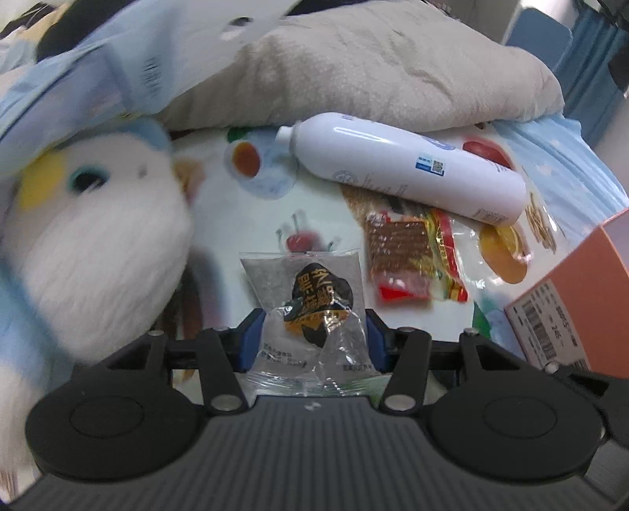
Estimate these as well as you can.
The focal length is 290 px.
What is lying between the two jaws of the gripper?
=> A clear packet with a black and orange print
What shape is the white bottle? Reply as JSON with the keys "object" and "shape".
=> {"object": "white bottle", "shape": "cylinder"}
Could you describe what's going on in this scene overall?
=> A black gripper reaches toward a small clear packet with a black and orange print, lying on a surface decorated with food pictures. Around it are a white bottle, a red and yellow snack-like packet, a plush toy and an orange-pink box with a barcode label. A greyish pillow-like cushion and some blue fabric lie behind them.
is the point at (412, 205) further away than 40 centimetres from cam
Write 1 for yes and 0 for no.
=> 0
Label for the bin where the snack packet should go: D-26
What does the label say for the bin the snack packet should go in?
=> D-26
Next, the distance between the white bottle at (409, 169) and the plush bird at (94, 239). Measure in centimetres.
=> I get 22.6 centimetres.
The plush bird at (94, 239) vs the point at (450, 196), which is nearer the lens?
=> The plush bird at (94, 239) is nearer.
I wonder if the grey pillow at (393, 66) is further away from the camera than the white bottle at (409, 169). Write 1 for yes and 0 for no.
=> 1
